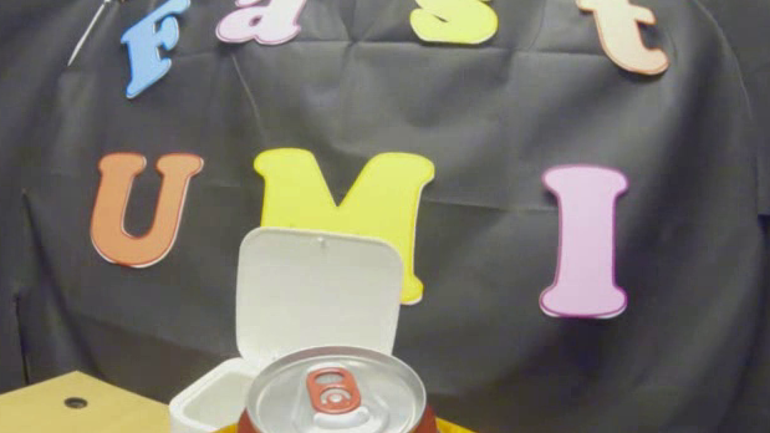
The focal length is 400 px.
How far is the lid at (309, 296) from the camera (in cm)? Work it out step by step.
Physical size ≈ 19.3 cm
Opposite edges: (236, 294), (398, 299)
Apparent size = √((398 − 236)² + (299 − 294)²) = 162 px
Distance from the camera = focal length × physical size / apparent size = 400 × 19.3 / 162 = 47.7 cm
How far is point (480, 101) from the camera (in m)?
0.696
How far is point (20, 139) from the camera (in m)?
0.812
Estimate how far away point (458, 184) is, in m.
0.694
